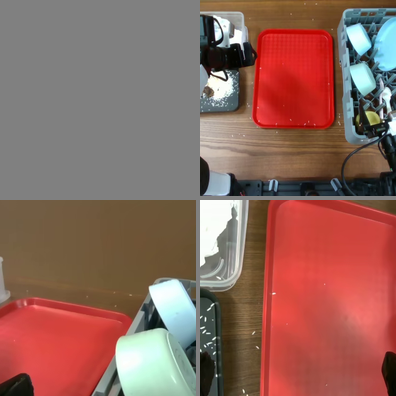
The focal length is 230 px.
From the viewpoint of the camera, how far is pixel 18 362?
0.40 m

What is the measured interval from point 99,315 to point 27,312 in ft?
0.55

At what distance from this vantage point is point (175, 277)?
22.91 inches

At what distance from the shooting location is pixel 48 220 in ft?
2.21

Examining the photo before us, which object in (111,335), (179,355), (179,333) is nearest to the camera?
(179,355)

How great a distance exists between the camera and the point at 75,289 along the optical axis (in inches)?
26.88

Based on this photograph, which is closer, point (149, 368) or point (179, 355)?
point (149, 368)

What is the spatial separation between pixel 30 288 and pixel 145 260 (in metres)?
0.34

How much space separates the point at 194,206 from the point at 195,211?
0.038 ft

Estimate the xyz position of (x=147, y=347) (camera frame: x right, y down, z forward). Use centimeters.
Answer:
(4.6, 4.6, 20.9)

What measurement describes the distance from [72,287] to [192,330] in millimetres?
443

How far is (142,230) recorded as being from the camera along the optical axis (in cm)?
57.5

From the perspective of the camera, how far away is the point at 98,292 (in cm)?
66.2

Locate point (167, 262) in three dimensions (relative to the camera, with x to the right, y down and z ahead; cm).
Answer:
(17.9, -9.3, 57.7)

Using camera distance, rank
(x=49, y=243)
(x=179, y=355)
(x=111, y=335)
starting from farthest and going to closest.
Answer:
1. (x=49, y=243)
2. (x=111, y=335)
3. (x=179, y=355)

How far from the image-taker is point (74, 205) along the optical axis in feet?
2.06

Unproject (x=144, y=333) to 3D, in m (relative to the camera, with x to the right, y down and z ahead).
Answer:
(0.048, 0.037, 0.234)

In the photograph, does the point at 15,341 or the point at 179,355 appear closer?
the point at 179,355

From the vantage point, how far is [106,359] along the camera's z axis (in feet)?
1.29

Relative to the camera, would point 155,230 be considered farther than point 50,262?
No

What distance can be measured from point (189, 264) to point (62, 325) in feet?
1.12

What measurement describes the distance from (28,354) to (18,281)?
0.39 meters

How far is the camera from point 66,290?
0.68m
